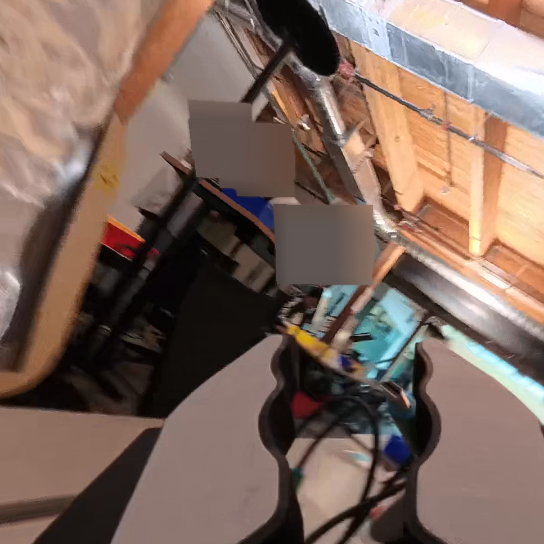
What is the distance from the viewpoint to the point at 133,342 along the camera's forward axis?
3261 millimetres

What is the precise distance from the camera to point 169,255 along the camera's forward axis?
8.950 ft

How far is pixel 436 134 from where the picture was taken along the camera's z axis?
5166mm

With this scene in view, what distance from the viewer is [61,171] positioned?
0.38 meters

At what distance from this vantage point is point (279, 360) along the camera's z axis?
11.3cm

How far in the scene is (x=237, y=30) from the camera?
531.2 cm

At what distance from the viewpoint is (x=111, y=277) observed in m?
2.74
